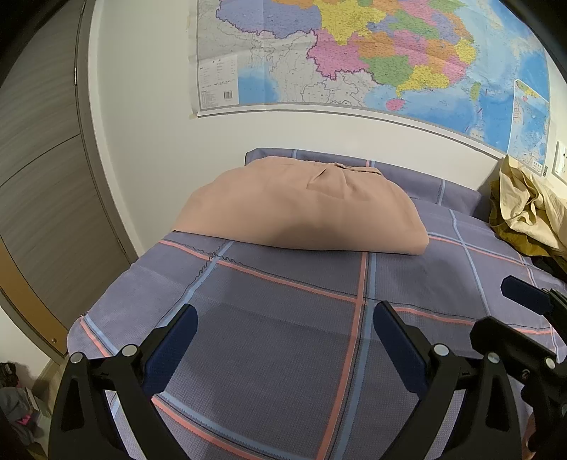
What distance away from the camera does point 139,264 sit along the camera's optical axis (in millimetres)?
222

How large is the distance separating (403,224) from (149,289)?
0.993 ft

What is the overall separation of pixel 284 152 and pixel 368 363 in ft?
1.438

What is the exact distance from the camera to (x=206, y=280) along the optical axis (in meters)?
0.210

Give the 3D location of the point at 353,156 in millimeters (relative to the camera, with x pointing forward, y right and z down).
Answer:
(416, 146, -185)

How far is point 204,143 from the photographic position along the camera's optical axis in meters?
0.537

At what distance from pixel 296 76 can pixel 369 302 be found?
17.29 inches

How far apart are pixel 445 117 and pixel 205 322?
0.504 meters

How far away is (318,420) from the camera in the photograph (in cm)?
11.2

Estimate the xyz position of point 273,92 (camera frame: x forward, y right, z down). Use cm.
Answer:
(39.2, -2.3, -33.4)

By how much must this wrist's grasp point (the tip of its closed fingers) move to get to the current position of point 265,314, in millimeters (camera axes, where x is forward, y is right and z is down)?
(53, -16, 26)

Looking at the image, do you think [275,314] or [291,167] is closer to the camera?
[275,314]

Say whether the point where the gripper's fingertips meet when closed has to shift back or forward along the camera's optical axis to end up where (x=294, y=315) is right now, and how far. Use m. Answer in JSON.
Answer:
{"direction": "forward", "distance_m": 0.052}

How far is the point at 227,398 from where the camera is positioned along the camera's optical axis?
123 mm

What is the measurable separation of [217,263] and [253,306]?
0.231ft

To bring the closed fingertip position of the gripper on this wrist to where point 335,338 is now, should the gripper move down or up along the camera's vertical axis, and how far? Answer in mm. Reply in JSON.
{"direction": "down", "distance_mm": 42}

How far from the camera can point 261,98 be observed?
409 mm

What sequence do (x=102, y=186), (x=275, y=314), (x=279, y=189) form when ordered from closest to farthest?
(x=275, y=314)
(x=279, y=189)
(x=102, y=186)

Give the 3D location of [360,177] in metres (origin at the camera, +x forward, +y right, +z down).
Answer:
(0.310, 0.117, -0.103)

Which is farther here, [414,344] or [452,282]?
[452,282]

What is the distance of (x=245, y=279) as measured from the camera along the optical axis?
0.702 feet

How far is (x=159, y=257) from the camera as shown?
23.3 centimetres

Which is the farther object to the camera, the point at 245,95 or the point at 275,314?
the point at 245,95

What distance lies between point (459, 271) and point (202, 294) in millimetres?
305

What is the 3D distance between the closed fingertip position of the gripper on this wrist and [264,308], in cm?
6.4

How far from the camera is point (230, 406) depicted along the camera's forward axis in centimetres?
11.8

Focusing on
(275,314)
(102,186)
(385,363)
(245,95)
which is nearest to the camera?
(385,363)
